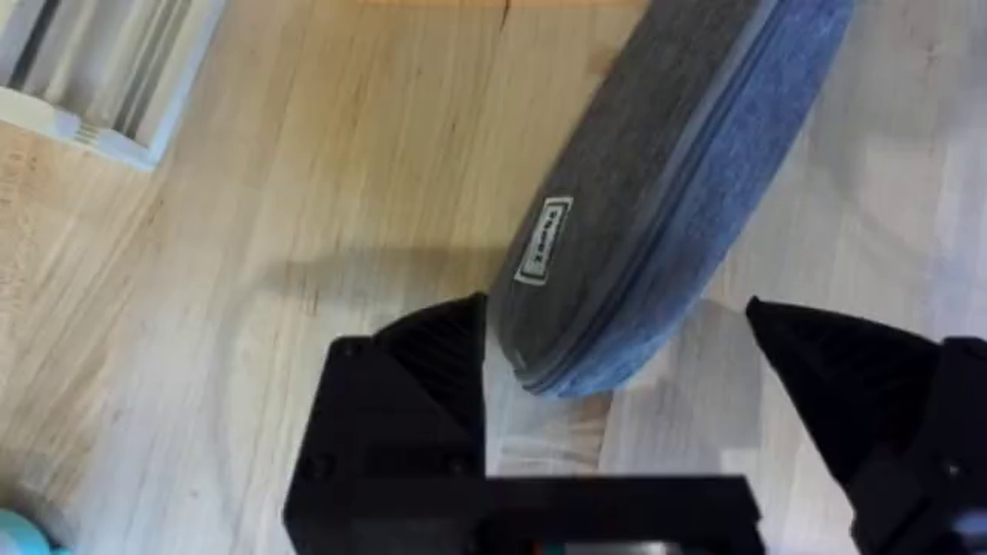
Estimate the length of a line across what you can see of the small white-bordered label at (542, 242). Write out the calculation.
Physical span ≈ 3.8 cm
Endpoints: (528, 284), (557, 198)
Apparent span = √((557 - 528)² + (284 - 198)²) = 91 px
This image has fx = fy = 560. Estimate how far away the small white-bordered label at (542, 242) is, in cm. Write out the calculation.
Depth = focal length · physical span / apparent span = 560 · 3.8 / 91 = 23.4 cm
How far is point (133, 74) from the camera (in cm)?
25.4
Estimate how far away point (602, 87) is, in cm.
26.0
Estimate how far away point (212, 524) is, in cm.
25.8
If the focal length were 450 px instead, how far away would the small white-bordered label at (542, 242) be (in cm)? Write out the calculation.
Depth = focal length · physical span / apparent span = 450 · 3.8 / 91 = 18.8 cm
